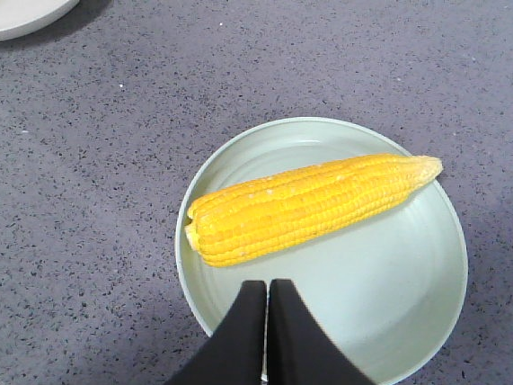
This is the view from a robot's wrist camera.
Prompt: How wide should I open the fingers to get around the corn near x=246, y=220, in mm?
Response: 45 mm

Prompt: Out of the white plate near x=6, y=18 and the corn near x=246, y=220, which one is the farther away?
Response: The white plate

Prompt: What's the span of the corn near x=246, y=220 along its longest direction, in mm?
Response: 179 mm

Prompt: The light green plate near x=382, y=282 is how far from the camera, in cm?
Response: 30.2 cm

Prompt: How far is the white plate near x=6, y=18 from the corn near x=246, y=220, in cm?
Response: 28.0 cm

